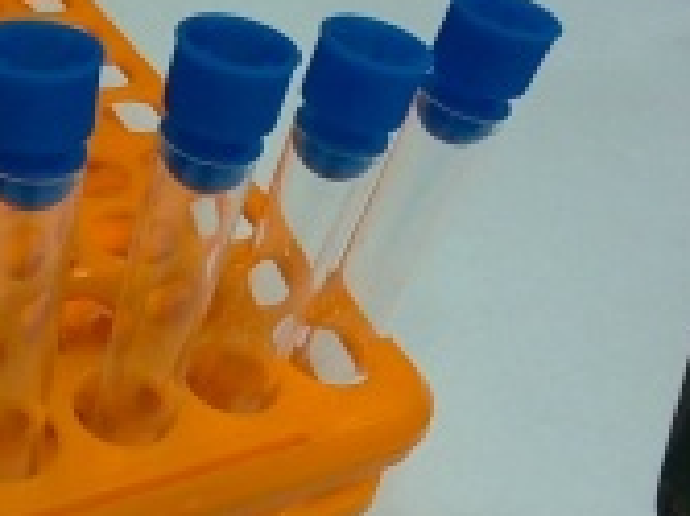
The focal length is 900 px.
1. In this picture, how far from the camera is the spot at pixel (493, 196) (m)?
That's 0.344 meters.
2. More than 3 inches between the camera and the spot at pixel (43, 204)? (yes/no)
yes
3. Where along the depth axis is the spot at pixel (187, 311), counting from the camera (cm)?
Roughly 13.9 centimeters.
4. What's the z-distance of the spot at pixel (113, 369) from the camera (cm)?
Roughly 14.6 centimeters from the viewpoint.
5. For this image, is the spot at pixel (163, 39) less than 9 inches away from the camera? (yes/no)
no
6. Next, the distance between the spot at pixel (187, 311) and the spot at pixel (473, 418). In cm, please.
About 13.1 centimeters, straight-line.
